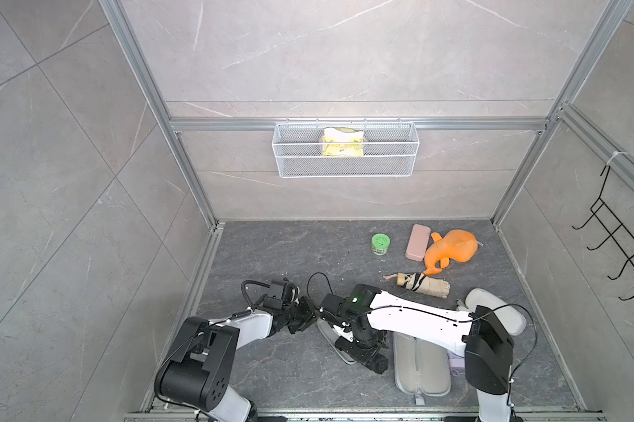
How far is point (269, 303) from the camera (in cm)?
75.6
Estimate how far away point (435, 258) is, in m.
1.066
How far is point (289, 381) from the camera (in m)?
0.837
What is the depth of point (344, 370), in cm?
85.3
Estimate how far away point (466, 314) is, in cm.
50.1
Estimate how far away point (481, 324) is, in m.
0.517
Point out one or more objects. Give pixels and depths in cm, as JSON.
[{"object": "green lidded jar", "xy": [380, 242], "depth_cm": 110.2}, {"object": "orange watering can", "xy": [460, 245], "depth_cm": 105.6}]
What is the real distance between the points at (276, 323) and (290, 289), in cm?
11.3
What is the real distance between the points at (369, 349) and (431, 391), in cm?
26.4
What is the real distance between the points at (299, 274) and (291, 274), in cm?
3.0
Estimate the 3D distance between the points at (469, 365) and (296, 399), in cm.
52.0
